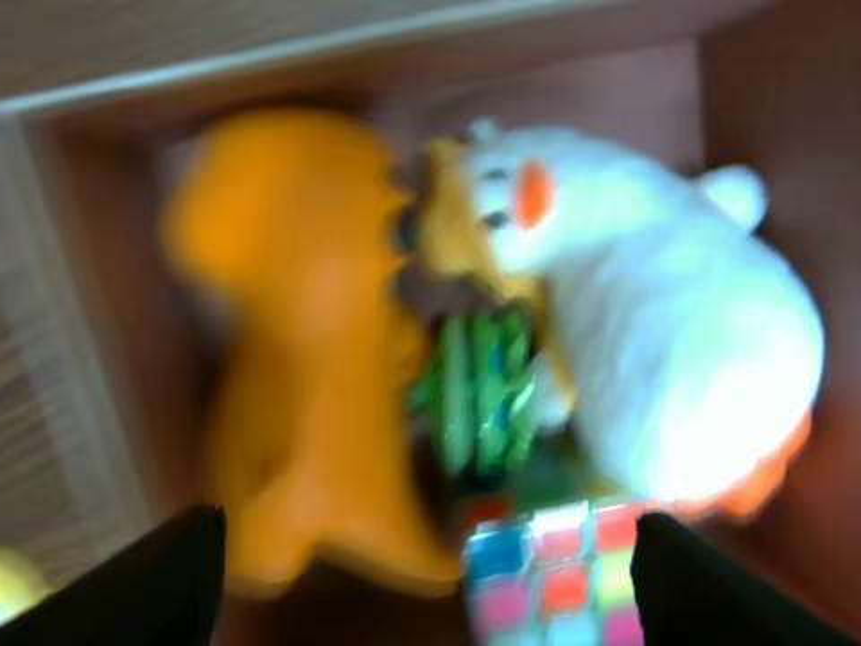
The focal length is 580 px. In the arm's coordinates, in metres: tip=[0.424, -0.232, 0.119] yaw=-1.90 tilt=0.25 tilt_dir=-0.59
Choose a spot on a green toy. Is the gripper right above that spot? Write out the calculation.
Green toy: pixel (472, 388)
Going straight down, the gripper lands at: (411, 371)
Error right in the picture ~ 0.018 m
Error up in the picture ~ -0.002 m
Picture right, in the arm's axes = (cos(yaw), sin(yaw)) = (cos(-1.90), sin(-1.90)) = (-0.323, -0.946)
Picture up, in the arm's axes = (-sin(yaw), cos(yaw)) = (0.946, -0.323)
Move = error right * picture right + error up * picture up = 0.018 * (-0.323, -0.946) + (-0.002) * (0.946, -0.323) = (-0.008, -0.016) m
Goal = tip + move = (0.424, -0.232) + (-0.008, -0.016) = (0.416, -0.248) m
Length of the move = sqrt((-0.008)**2 + (-0.016)**2) = 0.018 m
Lined up (within 0.02 m)? 0.018 < 0.02, so yes
